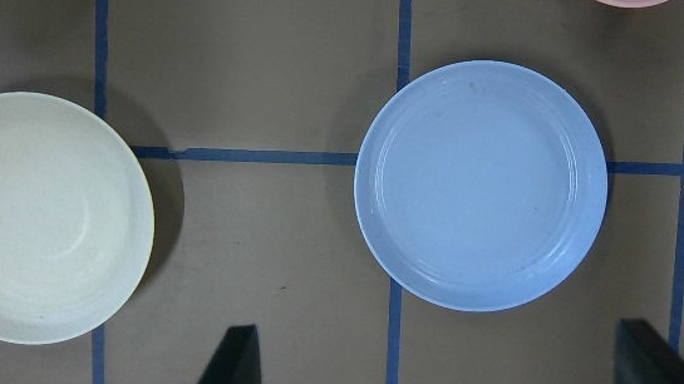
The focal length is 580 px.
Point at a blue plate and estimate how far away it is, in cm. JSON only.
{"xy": [481, 182], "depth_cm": 47.9}
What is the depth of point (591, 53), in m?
0.478
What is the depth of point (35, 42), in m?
0.469
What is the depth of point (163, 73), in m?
0.472
